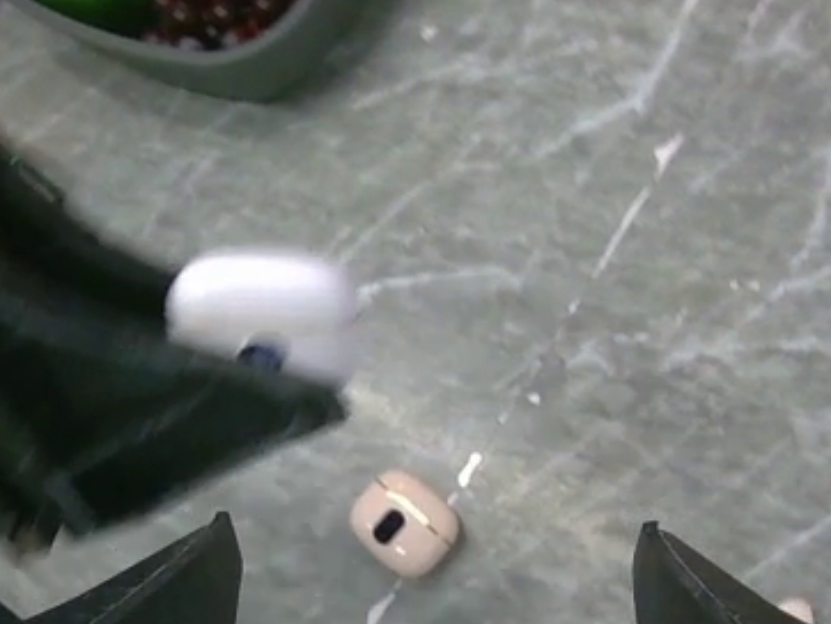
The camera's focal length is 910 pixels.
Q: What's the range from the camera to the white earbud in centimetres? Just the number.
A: 25.0
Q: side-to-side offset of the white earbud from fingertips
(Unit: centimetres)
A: left: 4.9
